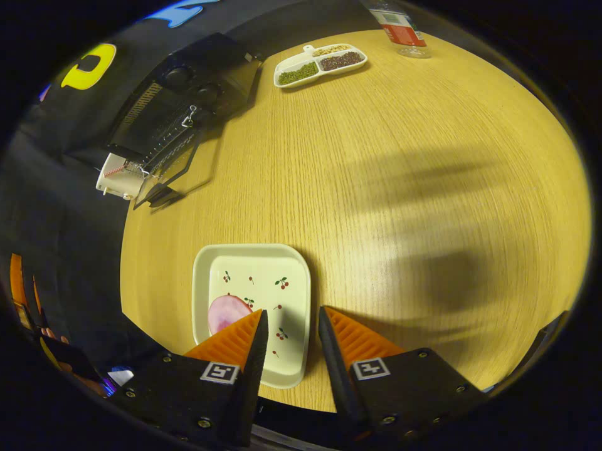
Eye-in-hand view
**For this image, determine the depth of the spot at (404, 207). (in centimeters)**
About 13.3 centimeters

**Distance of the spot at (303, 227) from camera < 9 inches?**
Yes

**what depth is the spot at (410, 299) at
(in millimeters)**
About 115 millimeters

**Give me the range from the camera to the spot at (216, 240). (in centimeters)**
About 22.5 centimeters

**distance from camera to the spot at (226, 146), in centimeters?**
About 27.0 centimeters

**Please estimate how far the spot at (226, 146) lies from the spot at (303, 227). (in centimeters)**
About 20.4 centimeters

